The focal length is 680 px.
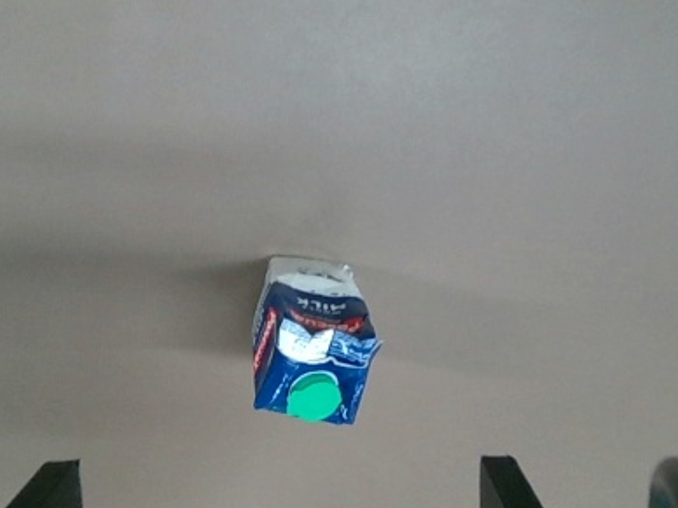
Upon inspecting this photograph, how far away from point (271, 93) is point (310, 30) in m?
0.06

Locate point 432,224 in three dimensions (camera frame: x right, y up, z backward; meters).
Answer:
(0.084, 0.027, -0.611)

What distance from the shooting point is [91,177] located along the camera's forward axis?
22.53 inches

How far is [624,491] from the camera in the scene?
69.9cm

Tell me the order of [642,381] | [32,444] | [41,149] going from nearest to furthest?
[41,149] → [32,444] → [642,381]

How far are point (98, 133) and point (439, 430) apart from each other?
417 millimetres

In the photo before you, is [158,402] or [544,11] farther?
[158,402]

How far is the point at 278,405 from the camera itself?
0.43 m

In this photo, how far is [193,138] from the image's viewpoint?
57.3cm

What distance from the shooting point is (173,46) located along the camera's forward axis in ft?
1.81

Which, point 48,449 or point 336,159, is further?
point 48,449

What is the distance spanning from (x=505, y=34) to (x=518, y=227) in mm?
172

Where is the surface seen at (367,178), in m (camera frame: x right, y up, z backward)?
(0.025, 0.067, -0.596)

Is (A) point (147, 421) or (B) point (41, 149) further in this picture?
(A) point (147, 421)

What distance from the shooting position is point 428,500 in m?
0.68

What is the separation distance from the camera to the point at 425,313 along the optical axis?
2.073 feet

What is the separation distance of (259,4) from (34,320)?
340 millimetres

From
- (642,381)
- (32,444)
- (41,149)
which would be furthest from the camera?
(642,381)

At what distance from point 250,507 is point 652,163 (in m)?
0.50

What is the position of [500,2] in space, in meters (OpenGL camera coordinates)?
(0.138, 0.215, -0.569)

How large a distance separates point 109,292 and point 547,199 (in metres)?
0.40

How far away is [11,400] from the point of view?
614 mm

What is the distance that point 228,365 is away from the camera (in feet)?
2.05
